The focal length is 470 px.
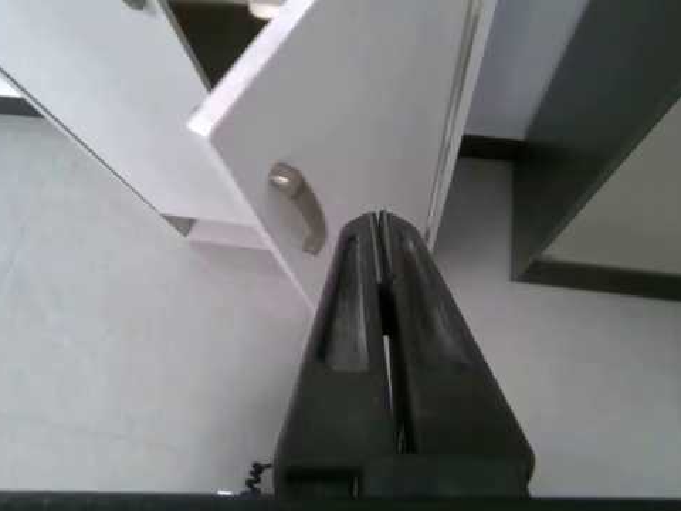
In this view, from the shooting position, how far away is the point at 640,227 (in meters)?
0.688

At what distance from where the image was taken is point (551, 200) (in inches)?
30.49

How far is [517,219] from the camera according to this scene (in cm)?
101.2

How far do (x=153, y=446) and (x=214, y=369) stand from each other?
7.92 inches

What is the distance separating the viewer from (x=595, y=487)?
2.890 feet

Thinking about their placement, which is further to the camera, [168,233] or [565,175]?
[168,233]

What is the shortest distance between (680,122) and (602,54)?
7.97 inches

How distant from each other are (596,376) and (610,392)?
1.54 inches

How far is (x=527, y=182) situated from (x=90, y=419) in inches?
42.53

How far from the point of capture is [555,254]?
835mm

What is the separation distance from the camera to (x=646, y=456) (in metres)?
0.895

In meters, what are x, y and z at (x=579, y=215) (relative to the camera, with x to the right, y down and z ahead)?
(0.352, -0.060, 0.678)

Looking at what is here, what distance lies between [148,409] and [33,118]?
890 mm

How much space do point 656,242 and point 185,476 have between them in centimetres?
98.9

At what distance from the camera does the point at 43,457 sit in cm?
101.4

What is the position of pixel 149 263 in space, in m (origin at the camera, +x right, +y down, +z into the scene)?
(-0.466, 0.019, 1.135)

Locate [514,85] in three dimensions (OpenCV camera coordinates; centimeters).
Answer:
(34.1, -33.4, 90.5)

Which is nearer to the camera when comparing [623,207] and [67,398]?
[623,207]

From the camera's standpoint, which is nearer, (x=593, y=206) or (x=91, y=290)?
(x=593, y=206)

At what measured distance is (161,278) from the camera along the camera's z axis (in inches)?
44.15

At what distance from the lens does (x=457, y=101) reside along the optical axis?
489mm
